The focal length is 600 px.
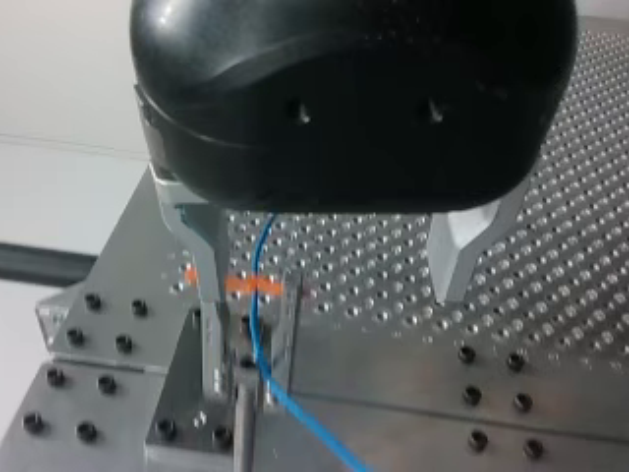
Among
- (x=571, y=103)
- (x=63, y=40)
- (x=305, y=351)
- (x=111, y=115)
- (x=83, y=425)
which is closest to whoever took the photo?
(x=83, y=425)

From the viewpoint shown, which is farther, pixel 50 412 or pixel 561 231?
pixel 561 231

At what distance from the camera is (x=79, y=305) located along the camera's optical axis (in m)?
0.38

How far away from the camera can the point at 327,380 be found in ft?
1.18

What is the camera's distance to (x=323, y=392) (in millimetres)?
353

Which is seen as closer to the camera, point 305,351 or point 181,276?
point 305,351

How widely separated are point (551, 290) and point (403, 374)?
144 millimetres

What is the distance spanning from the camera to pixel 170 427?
0.31 meters

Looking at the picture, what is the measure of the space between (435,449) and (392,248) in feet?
0.55

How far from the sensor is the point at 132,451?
0.31m

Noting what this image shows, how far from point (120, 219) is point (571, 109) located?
493mm

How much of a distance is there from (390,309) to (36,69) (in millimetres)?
1490

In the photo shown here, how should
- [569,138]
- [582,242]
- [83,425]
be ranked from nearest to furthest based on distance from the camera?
1. [83,425]
2. [582,242]
3. [569,138]

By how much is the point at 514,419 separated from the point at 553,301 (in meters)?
0.12

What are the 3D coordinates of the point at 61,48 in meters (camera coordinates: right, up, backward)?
(-0.651, 0.484, -1.527)

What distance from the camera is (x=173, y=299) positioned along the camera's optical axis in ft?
1.30

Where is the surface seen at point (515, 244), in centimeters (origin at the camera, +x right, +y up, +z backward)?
(15.7, -0.7, -47.8)

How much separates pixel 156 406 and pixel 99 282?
11.0cm

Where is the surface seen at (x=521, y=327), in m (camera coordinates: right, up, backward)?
(0.140, -0.062, -0.412)

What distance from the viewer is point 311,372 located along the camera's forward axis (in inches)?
14.28

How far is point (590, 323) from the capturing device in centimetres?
42.1

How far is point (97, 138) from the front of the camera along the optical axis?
5.559 ft

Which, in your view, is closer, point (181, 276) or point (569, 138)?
point (181, 276)
